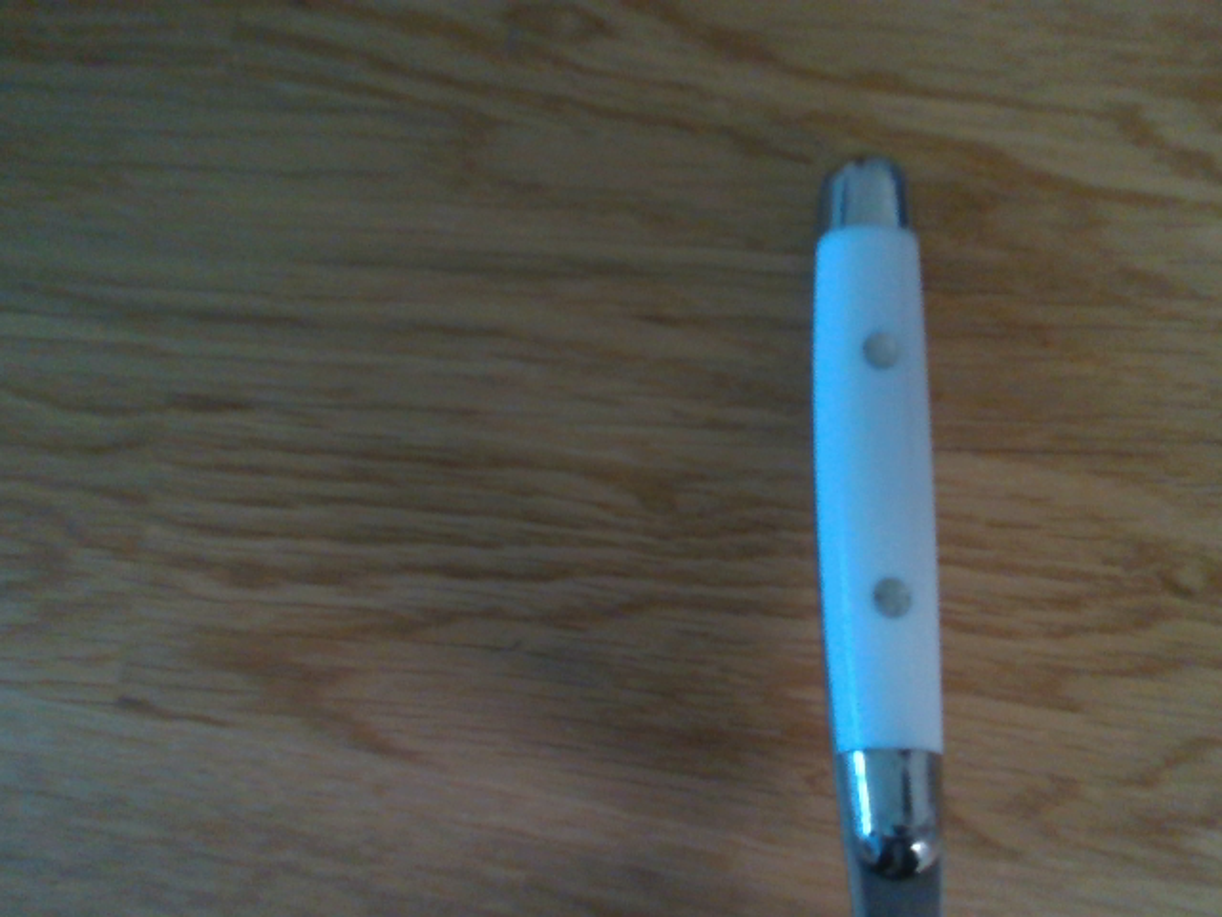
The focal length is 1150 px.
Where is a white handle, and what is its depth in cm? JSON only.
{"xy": [871, 390], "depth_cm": 15.4}
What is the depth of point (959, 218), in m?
0.18
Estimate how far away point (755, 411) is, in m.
0.18
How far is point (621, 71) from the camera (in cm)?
18.3
